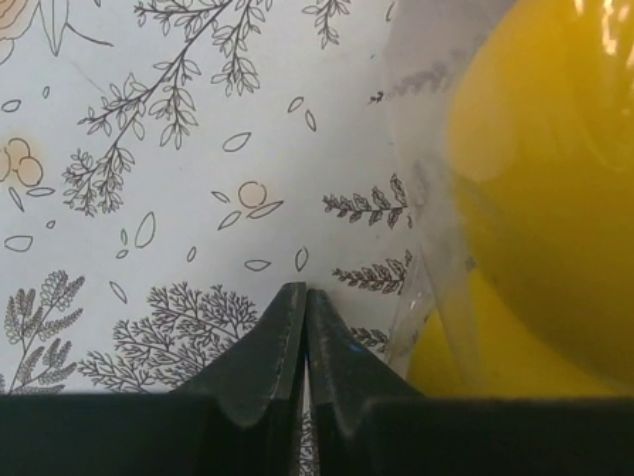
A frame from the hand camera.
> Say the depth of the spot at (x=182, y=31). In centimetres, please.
13.6
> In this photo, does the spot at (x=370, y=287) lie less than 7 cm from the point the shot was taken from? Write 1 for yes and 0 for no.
0
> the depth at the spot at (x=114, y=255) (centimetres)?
15.6
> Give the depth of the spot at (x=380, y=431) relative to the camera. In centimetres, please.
3.2
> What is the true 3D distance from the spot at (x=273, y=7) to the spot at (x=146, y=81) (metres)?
0.037
